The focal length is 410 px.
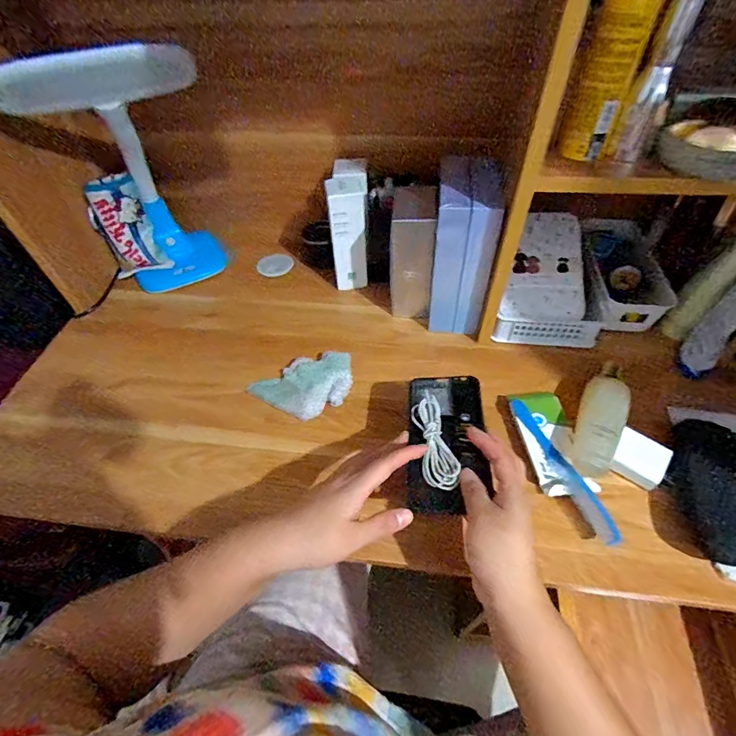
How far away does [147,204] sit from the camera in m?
0.66

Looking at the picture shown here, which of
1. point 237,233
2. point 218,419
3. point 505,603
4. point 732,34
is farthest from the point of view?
point 237,233

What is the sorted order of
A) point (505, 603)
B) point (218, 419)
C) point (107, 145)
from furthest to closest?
point (107, 145), point (218, 419), point (505, 603)

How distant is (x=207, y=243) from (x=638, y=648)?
2.837ft

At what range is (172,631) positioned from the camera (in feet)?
1.09

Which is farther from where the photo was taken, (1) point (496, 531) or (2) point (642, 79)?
(2) point (642, 79)

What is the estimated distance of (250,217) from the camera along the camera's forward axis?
0.74 metres

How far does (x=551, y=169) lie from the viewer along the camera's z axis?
0.44 metres

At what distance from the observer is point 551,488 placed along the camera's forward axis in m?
0.44

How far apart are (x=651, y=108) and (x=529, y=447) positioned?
0.35 m

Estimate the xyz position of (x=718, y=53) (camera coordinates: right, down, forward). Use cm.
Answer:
(31.9, -28.6, 37.5)

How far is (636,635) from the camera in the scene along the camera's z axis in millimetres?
485

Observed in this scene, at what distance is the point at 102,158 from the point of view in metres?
0.62

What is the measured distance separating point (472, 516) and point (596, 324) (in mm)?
364

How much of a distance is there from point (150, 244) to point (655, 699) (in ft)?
3.03

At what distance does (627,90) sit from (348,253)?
0.37m

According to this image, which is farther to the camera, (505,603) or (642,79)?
(642,79)

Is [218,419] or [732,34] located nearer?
[732,34]

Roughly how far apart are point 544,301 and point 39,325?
3.338 ft

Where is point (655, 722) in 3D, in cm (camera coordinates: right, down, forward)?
(30.4, 37.4, 43.3)

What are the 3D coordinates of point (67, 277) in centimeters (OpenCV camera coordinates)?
(-56.6, -17.1, 76.7)

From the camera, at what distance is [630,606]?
500mm

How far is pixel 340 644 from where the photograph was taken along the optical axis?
55.3cm
